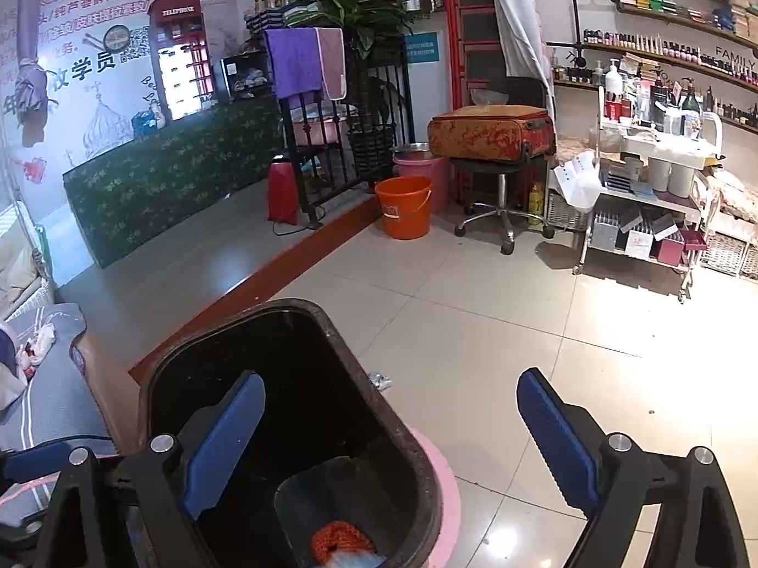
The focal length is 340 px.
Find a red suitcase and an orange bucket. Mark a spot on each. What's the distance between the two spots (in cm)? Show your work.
Red suitcase: pixel (490, 132), depth: about 124.9 cm
Orange bucket: pixel (405, 207), depth: about 160.1 cm
Gap in the image plane: about 42.2 cm
Depth gap = 160.1 - 124.9 = 35.2 cm
Total distance = sqrt(gap in the image plane^2 + depth gap^2) = sqrt(42.2^2 + 35.2^2) = 55.0 cm
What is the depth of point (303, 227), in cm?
165.5
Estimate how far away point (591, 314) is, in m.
1.09
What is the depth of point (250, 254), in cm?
149.1
